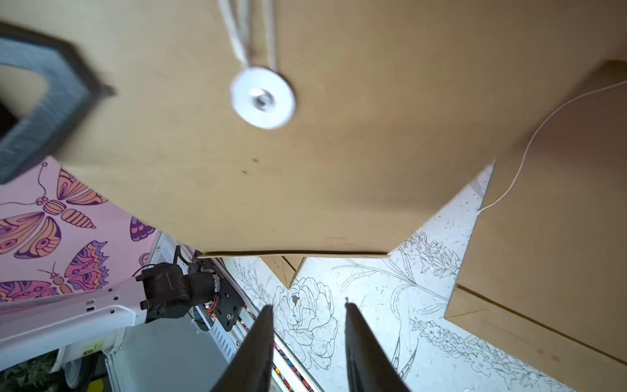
Compute the depth difference, the point at (88, 210) minus the point at (61, 70). Roughly is fine.
It's 18 inches farther away.
what is distance of the point at (170, 197) to the camera
Roughly is fine.
5 inches from the camera.
camera distance: the point at (393, 29) less than the point at (138, 113)?
yes
Kindly provide the distance between the point at (393, 29) and the point at (569, 355). Roughly is fine.
13 inches or so.
How far from the point at (170, 197) is the point at (88, 210)? Roughly is fine.
Estimated: 24 inches.
